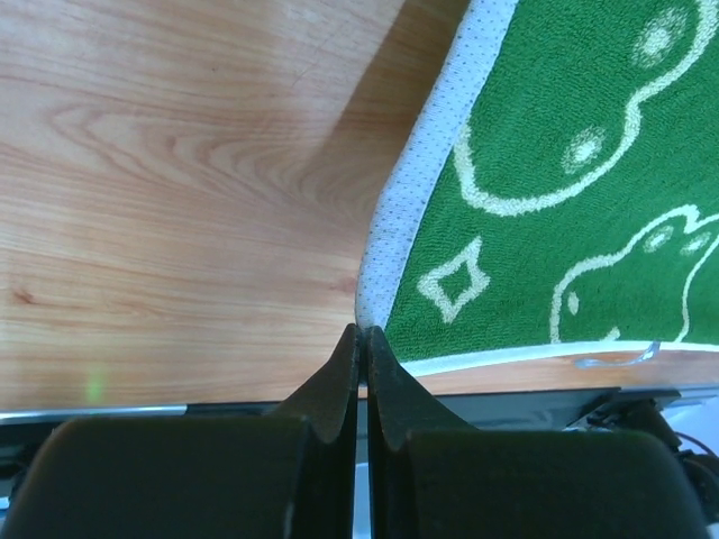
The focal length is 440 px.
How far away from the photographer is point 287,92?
13.4 cm

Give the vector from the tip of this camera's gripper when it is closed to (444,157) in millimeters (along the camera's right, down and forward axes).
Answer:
(28, -60, 3)

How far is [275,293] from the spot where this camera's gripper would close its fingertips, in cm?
7.0

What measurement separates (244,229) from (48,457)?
0.472 feet

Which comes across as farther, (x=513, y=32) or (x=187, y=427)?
(x=513, y=32)

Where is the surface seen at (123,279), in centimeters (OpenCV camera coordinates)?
(-9.6, 0.2, 17.1)

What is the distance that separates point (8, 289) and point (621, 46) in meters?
0.24

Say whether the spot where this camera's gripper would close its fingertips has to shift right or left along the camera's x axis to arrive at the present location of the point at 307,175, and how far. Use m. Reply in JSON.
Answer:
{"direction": "left", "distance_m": 0.021}

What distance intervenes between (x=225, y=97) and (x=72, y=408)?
0.630ft

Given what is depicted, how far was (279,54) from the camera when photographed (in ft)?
0.41

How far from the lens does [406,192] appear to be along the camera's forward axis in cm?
13.2

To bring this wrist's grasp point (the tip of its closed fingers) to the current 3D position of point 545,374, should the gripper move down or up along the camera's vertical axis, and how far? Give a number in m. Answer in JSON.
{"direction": "down", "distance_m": 0.074}

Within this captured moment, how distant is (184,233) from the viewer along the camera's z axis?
6.40 inches

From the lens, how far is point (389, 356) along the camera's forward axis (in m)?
0.11

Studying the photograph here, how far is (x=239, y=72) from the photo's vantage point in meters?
0.12

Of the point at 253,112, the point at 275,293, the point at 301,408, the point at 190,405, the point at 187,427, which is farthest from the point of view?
the point at 190,405

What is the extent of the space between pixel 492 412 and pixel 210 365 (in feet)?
1.01

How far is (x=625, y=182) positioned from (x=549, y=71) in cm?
8.9

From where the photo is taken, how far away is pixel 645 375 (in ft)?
1.68

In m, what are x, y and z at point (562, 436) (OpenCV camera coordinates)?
(0.015, 0.012, 0.033)

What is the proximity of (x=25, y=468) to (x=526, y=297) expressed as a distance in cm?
28.1

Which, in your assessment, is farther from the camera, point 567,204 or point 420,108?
point 567,204

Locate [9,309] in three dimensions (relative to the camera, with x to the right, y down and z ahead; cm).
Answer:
(-13.7, 1.4, 16.5)

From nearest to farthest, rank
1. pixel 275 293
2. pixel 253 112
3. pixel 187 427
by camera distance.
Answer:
pixel 187 427, pixel 253 112, pixel 275 293

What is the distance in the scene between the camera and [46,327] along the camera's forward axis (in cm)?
17.8

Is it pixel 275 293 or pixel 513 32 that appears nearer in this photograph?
pixel 513 32

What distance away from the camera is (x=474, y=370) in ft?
1.13
